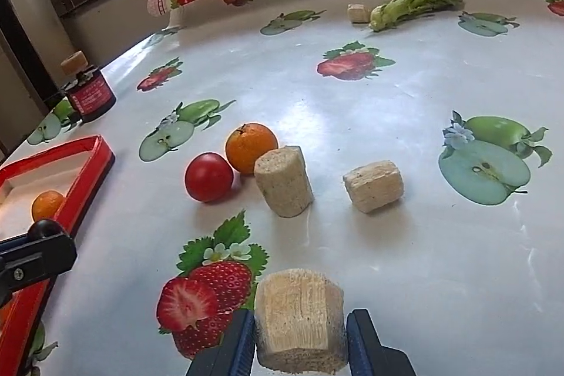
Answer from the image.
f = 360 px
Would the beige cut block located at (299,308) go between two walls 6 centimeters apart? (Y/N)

Y.

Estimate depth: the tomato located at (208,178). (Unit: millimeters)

222 millimeters.

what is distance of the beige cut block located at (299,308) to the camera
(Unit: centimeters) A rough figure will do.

11 centimeters.

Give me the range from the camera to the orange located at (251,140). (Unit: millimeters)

227 millimeters.

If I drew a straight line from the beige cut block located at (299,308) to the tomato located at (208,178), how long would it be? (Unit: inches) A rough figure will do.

5 inches.

